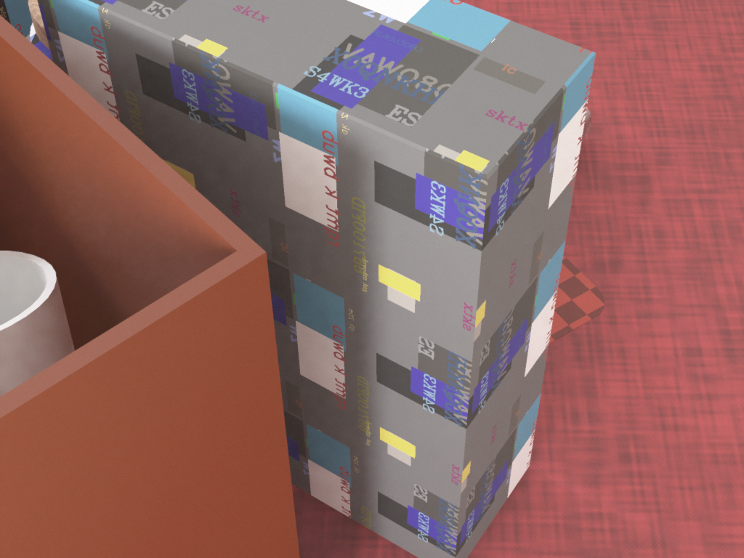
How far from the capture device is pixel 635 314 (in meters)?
0.573

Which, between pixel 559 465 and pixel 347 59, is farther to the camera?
pixel 559 465

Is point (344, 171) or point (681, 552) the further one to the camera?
point (681, 552)

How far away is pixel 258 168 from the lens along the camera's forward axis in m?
0.376

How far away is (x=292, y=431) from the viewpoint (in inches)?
18.93

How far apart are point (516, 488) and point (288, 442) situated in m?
0.099

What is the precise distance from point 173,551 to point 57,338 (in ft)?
0.265

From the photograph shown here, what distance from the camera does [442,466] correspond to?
431 millimetres

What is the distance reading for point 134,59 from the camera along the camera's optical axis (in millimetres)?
376

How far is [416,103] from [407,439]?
0.464 ft

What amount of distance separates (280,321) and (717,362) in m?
0.227

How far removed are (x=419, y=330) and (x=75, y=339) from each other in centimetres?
16.8

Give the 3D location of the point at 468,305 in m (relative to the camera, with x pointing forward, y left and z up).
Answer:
(0.360, -0.028, -0.008)

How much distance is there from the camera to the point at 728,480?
0.513 m

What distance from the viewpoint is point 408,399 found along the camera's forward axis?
1.360 feet

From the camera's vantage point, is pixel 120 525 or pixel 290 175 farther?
pixel 290 175

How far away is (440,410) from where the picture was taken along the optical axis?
40.7cm

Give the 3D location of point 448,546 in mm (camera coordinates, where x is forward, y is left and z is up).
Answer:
(469, -29, -102)

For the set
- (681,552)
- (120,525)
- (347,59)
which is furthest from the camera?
(681,552)

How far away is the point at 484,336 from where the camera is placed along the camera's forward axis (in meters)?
0.379

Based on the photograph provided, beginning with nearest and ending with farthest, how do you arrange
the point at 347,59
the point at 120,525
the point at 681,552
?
the point at 120,525 → the point at 347,59 → the point at 681,552

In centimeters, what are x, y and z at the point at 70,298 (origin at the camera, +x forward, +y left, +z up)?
(45.8, 11.3, -0.7)

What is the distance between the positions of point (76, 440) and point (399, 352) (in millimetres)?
132
